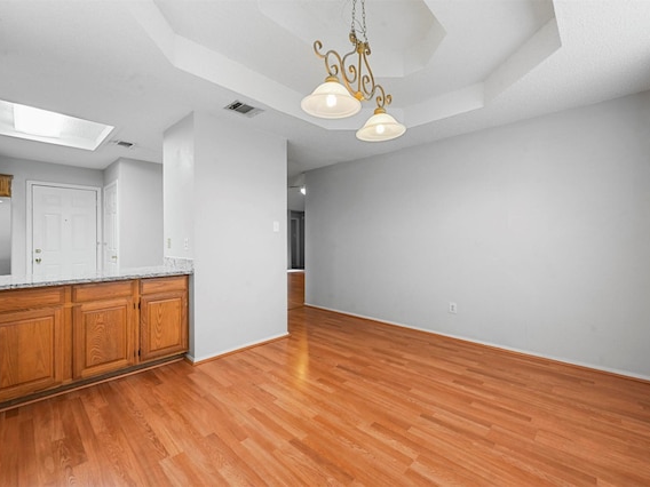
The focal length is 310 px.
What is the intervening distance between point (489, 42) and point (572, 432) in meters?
2.75

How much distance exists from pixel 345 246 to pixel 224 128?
2.65 m

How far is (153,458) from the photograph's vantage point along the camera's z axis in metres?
1.68

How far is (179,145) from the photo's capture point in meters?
3.27

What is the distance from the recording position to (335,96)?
175cm

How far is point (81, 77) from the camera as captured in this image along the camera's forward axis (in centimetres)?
238

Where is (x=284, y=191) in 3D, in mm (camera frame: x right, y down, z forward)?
(-516, -652, 3828)

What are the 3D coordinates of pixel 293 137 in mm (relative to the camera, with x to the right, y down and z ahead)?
(-396, -1308, 3778)

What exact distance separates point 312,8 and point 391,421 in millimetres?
2866

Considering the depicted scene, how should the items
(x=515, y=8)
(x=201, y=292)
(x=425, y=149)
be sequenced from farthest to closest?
(x=425, y=149)
(x=201, y=292)
(x=515, y=8)

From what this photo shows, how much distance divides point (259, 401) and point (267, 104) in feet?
8.34

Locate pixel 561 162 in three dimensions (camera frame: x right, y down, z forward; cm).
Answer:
(232, -79, 306)

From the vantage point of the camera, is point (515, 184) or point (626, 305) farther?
point (515, 184)

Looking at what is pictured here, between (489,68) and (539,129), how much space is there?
3.24 feet

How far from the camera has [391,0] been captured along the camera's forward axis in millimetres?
2041

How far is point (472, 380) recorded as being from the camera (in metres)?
2.70

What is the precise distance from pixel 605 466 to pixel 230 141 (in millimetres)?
3760

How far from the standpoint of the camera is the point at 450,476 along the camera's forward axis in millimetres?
1587

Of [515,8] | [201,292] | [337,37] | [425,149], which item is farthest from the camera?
[425,149]

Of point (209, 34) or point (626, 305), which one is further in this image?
point (626, 305)

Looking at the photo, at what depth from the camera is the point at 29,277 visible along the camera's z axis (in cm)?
242

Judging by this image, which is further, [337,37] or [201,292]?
[201,292]

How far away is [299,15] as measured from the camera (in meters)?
2.16
